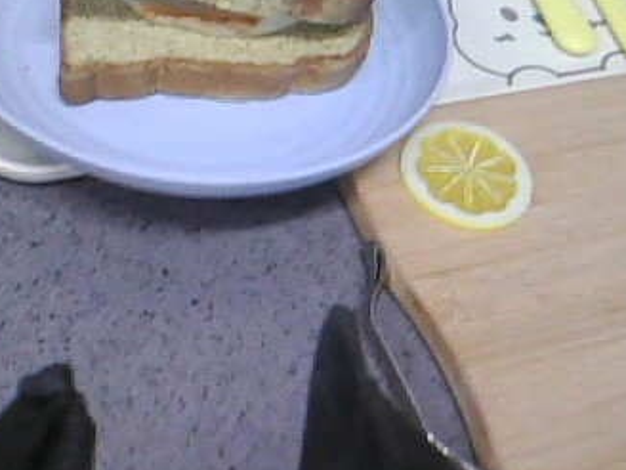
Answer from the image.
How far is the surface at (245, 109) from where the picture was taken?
39.8cm

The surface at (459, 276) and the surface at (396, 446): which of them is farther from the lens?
the surface at (459, 276)

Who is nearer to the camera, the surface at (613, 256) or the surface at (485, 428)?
the surface at (485, 428)

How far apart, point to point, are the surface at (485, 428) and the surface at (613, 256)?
10.4cm

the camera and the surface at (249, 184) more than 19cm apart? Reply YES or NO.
YES

